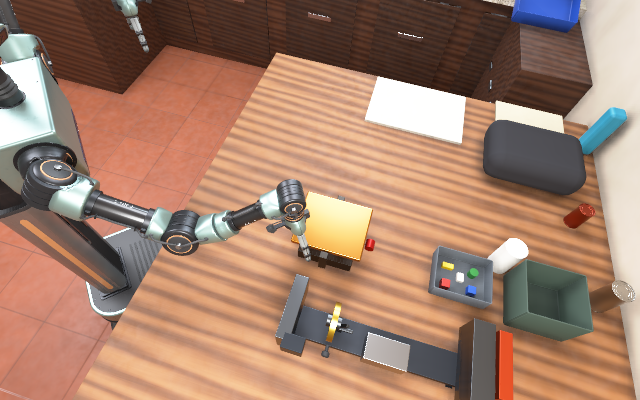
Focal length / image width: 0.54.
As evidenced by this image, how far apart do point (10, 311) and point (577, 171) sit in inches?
103.22

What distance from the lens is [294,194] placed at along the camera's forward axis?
2.885 feet

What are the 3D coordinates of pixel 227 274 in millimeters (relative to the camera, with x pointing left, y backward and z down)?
(298, -1143, 240)

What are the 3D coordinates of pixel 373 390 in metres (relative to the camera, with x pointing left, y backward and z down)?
(-0.149, -0.988, 0.530)

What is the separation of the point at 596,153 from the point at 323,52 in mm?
1817

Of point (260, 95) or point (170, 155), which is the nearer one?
point (260, 95)

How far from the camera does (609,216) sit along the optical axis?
1324 mm

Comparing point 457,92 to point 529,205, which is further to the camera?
point 457,92

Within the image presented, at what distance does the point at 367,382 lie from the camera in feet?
3.275

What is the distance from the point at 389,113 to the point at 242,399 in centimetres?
121.4

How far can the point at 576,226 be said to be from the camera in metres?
1.300

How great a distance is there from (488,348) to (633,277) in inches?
24.15

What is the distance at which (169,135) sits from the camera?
8.054 feet

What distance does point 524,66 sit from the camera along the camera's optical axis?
67.39 inches

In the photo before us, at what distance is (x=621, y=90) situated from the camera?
1453 millimetres

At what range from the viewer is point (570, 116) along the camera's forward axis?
1788 millimetres

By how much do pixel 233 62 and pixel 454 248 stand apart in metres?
2.423

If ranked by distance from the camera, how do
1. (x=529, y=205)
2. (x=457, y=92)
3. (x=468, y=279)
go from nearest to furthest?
(x=468, y=279), (x=529, y=205), (x=457, y=92)

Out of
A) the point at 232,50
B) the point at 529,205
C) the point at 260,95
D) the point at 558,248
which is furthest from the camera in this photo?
the point at 232,50

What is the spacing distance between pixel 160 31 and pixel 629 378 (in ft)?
11.207

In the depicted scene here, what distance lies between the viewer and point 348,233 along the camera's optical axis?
3.587 ft

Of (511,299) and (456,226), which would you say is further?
(456,226)

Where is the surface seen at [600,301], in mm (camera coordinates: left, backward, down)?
(-876, -1109, 317)
